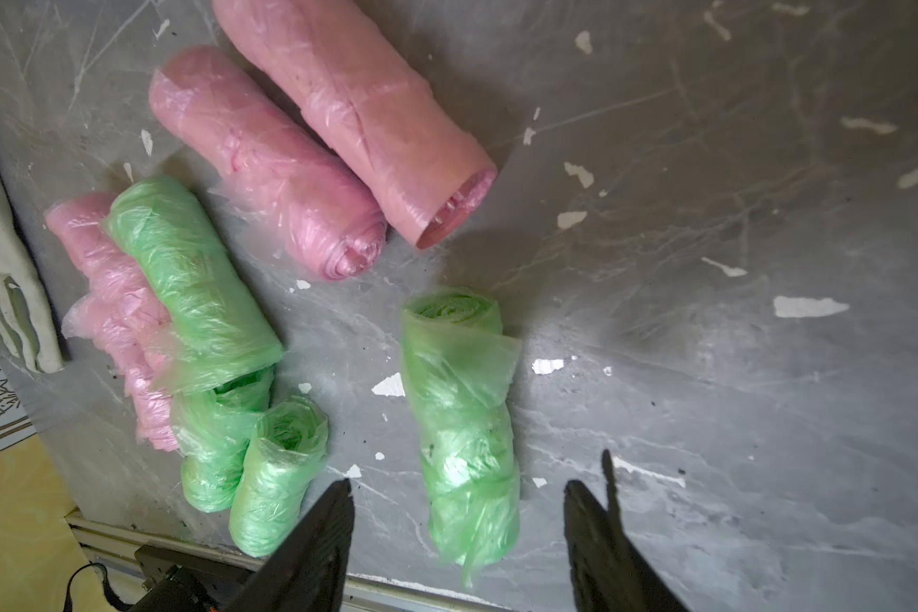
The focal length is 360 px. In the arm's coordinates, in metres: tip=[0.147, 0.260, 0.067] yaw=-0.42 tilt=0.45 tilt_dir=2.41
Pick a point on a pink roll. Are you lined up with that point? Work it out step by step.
Pink roll: pixel (296, 24)
Where the gripper would land: (491, 424)
Error right in the image ≈ -0.067 m
Error up in the image ≈ 0.118 m
Image right, in the arm's axes = (cos(yaw), sin(yaw)) = (cos(-0.42), sin(-0.42)) = (0.913, -0.408)
Image up, in the arm's axes = (-sin(yaw), cos(yaw)) = (0.408, 0.913)
Move = error right × image right + error up × image up = -0.067 × (0.913, -0.408) + 0.118 × (0.408, 0.913) = (-0.013, 0.135) m
New position = tip + move = (0.147, 0.260) + (-0.013, 0.135) = (0.134, 0.395) m
Length of the move = √((-0.013)² + 0.135²) = 0.136 m
Lined up (within 0.02 m)? 0.136 ≥ 0.02, so no
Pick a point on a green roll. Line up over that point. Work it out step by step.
Green roll: pixel (461, 358)
Where the gripper would land: (491, 424)
Error right in the image ≈ -0.009 m
Error up in the image ≈ 0.025 m
Image right, in the arm's axes = (cos(yaw), sin(yaw)) = (cos(-0.42), sin(-0.42)) = (0.913, -0.408)
Image up, in the arm's axes = (-sin(yaw), cos(yaw)) = (0.408, 0.913)
Move = error right × image right + error up × image up = -0.009 × (0.913, -0.408) + 0.025 × (0.408, 0.913) = (0.002, 0.026) m
New position = tip + move = (0.147, 0.260) + (0.002, 0.026) = (0.149, 0.286) m
Length of the move = √(0.002² + 0.026²) = 0.026 m
Already lined up (within 0.02 m)? 0.026 ≥ 0.02, so no
